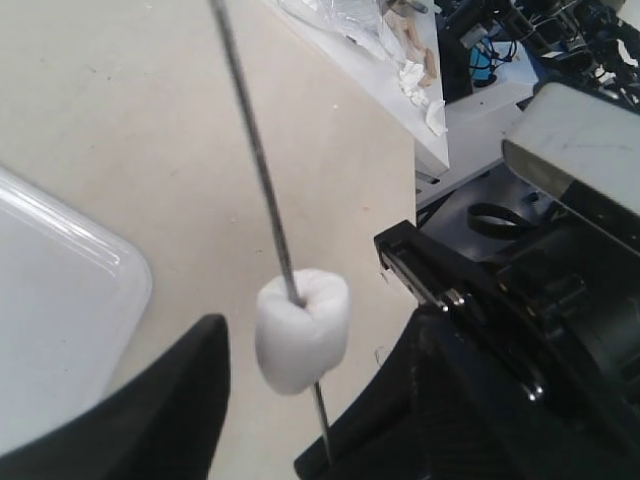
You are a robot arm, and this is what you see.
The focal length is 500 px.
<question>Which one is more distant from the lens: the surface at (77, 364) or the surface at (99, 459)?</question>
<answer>The surface at (77, 364)</answer>
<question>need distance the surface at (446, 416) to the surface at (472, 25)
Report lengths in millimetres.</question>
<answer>1314 millimetres</answer>
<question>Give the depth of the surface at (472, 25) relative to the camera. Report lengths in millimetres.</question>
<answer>1228 millimetres</answer>
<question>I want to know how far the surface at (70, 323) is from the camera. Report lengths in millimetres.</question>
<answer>283 millimetres</answer>
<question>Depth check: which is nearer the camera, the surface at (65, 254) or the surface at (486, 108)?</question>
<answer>The surface at (65, 254)</answer>
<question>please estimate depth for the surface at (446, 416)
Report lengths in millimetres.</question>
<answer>96 millimetres</answer>
